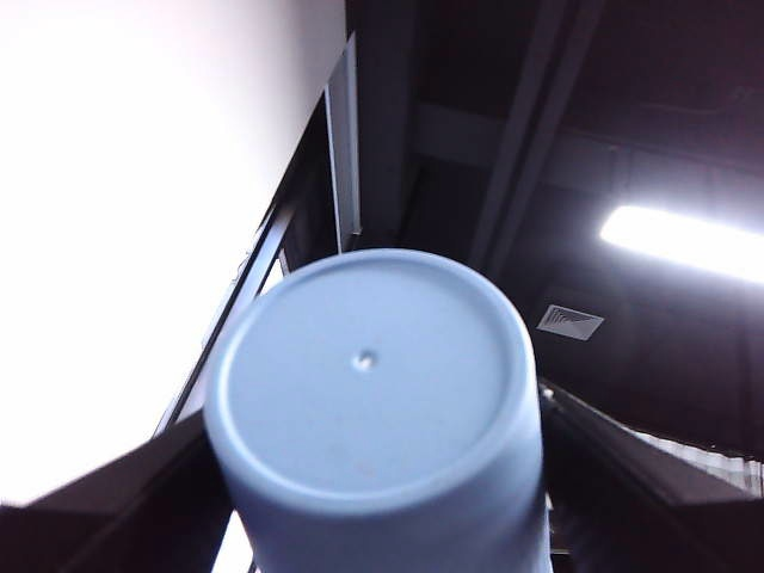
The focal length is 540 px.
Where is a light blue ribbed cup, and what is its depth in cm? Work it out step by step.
Location: (373, 406)
Edges: (208, 428), (538, 405)
Size in the image = √((538 − 208)² + (428 − 405)²) = 331 px
Actual size ≈ 5.6 cm
Depth = focal length × actual size / size in the image = 540 × 5.6 / 331 = 9.1 cm
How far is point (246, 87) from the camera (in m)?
1.321
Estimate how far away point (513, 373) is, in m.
0.092
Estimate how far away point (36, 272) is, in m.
0.837
